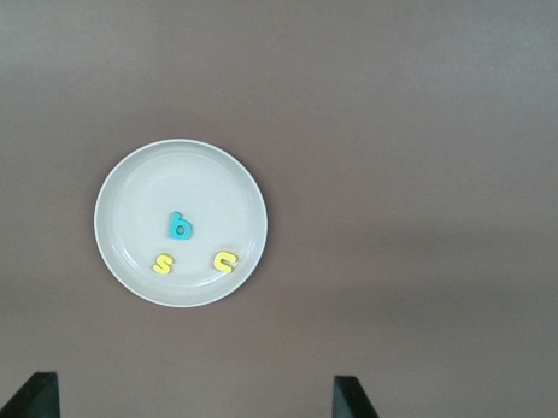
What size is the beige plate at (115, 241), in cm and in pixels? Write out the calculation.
Physical span ~ 20.1 cm
Opposite edges: (94, 223), (268, 223)
Apparent span = 268 - 94 = 174 px
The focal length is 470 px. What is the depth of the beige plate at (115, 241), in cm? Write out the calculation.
Distance from the camera = focal length * physical span / apparent span = 470 * 20.1 / 174 = 54.3 cm
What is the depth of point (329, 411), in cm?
61.2
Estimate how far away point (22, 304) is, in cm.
58.7
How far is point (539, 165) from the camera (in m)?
0.540
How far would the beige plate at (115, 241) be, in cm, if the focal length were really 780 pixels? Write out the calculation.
Distance from the camera = focal length * physical span / apparent span = 780 * 20.1 / 174 = 90.1 cm
